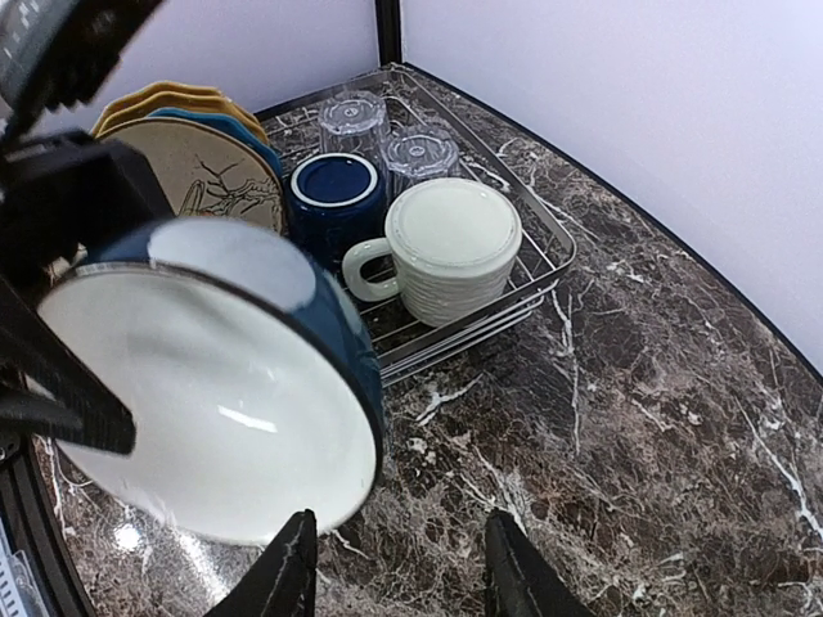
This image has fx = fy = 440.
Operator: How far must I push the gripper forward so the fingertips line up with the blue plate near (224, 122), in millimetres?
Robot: 269 millimetres
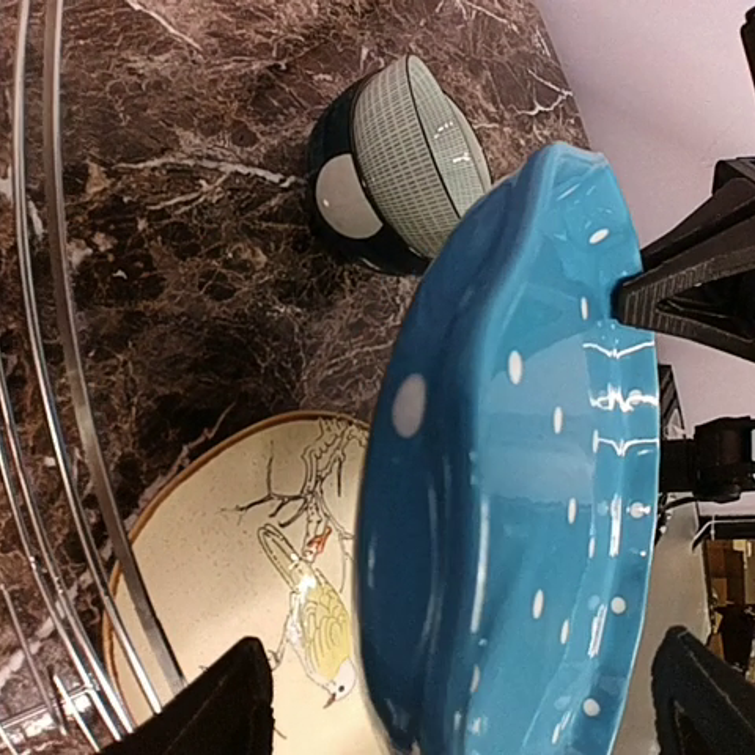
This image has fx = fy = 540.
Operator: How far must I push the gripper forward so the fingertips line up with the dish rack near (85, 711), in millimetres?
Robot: 23 millimetres
